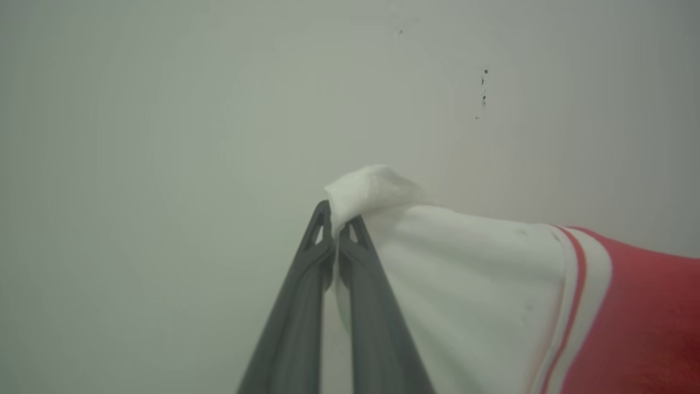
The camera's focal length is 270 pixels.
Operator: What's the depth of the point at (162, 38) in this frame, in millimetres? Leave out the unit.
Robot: 368
